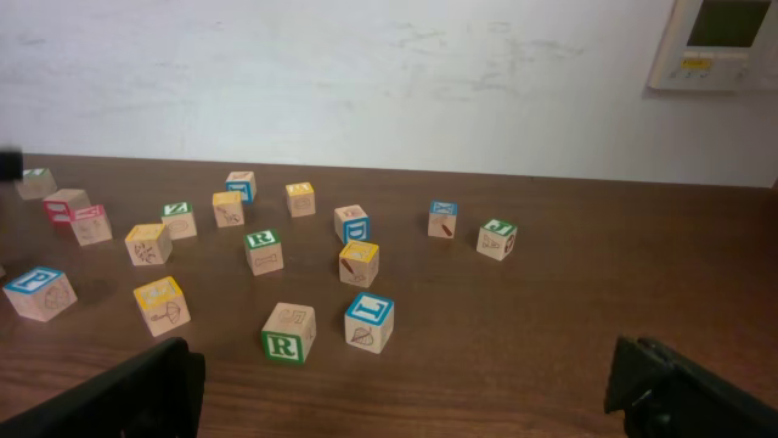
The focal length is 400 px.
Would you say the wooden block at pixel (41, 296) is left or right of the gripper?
left
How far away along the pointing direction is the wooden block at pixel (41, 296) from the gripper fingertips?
19.2 centimetres
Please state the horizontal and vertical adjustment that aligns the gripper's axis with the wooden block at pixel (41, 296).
left 28.4 centimetres / down 12.1 centimetres
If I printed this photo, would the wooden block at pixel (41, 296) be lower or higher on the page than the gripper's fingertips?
higher
